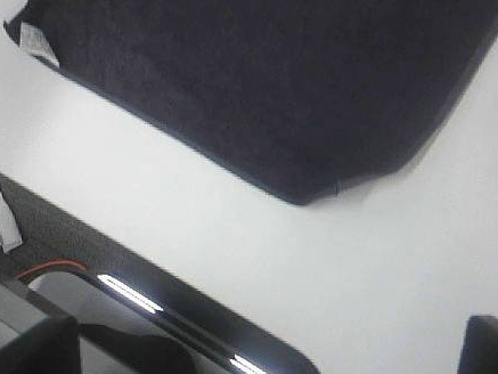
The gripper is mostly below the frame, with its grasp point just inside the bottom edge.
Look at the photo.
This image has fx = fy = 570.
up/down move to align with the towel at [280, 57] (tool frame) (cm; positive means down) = -2.6
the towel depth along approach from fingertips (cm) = 32.6
